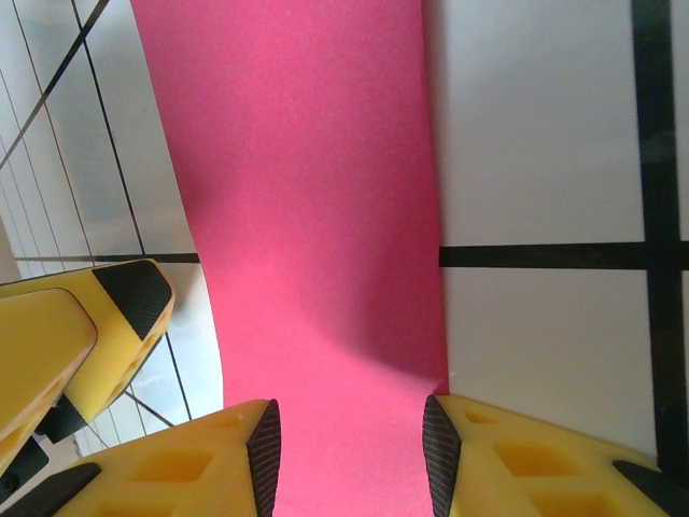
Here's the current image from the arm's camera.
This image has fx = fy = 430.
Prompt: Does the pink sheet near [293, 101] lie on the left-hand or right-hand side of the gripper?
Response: Left.

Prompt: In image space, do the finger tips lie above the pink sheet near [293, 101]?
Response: No.

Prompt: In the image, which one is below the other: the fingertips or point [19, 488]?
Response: Point [19, 488].

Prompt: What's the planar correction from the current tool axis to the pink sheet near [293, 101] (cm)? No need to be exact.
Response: 1 cm left, then 6 cm up.

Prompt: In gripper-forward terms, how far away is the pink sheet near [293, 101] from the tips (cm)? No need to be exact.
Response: Approximately 4 cm.

